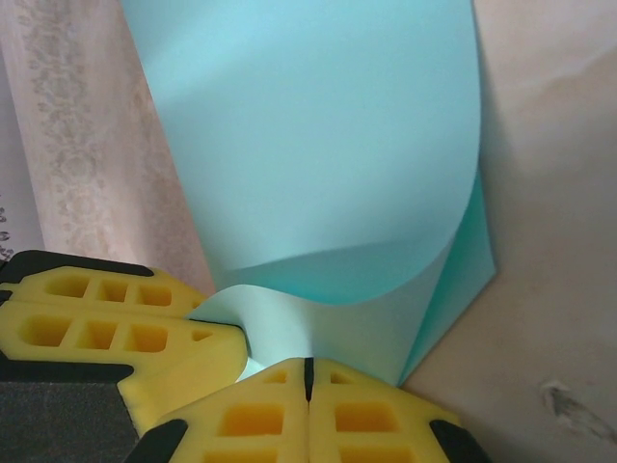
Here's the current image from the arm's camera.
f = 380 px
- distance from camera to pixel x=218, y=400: 3in
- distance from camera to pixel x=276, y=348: 4in
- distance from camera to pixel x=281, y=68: 3in
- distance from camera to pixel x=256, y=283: 4in
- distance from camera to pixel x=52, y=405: 3in
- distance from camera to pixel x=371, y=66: 3in
